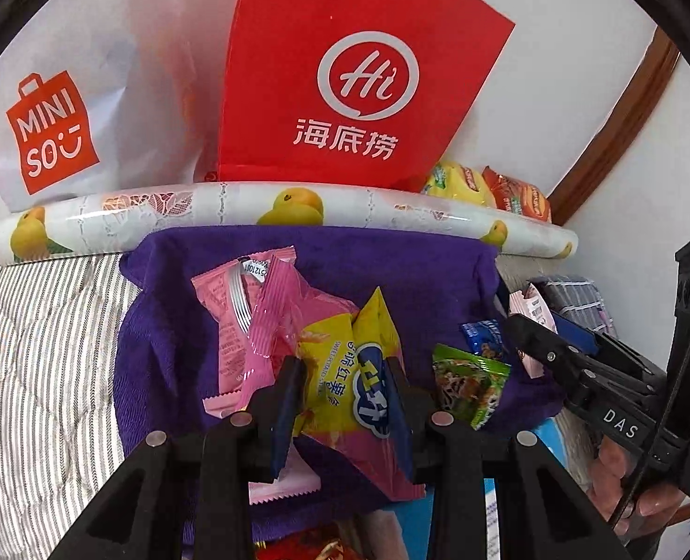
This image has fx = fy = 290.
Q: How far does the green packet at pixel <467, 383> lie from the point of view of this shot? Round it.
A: around 0.18 m
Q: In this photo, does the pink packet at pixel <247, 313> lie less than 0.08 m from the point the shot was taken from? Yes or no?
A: no
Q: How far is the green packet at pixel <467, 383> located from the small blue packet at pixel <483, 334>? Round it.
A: around 0.09 m
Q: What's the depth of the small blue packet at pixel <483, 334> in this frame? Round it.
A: around 0.25 m
